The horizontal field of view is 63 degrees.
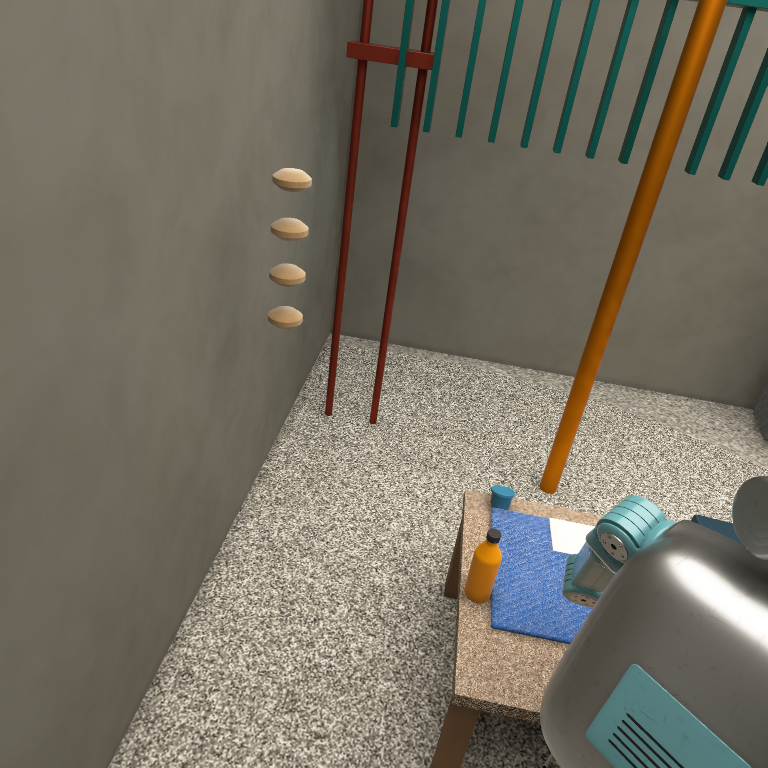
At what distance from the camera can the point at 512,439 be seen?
3.066 meters

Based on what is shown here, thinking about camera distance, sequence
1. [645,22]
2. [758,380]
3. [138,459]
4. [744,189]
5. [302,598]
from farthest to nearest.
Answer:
[758,380] → [744,189] → [645,22] → [302,598] → [138,459]

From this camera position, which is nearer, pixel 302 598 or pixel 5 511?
pixel 5 511

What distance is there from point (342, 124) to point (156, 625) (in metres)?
2.339

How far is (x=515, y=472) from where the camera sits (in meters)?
2.843

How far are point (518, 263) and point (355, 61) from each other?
4.298 feet

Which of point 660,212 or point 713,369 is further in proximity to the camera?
point 713,369

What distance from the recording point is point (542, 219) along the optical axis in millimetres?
3280

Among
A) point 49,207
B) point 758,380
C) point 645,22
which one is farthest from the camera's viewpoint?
point 758,380

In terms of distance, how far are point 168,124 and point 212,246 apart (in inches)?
15.70

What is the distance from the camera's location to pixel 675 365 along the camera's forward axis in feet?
11.732

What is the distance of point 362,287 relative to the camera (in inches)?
142.36

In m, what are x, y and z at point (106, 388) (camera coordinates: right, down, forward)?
(-0.541, 0.009, 1.224)

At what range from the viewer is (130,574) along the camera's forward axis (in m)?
1.502

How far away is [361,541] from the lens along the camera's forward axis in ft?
7.742

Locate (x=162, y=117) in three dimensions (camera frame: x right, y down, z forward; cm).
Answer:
(-44.0, -52.9, 124.8)

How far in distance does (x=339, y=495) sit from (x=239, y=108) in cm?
150.4

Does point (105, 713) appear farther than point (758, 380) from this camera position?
No

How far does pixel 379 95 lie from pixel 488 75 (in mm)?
533

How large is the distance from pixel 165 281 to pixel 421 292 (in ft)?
7.576

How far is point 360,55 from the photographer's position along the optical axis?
2.202 metres

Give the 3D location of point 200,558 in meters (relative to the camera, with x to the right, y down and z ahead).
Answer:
(-0.594, 0.565, 2.033)

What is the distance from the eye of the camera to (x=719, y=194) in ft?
10.161
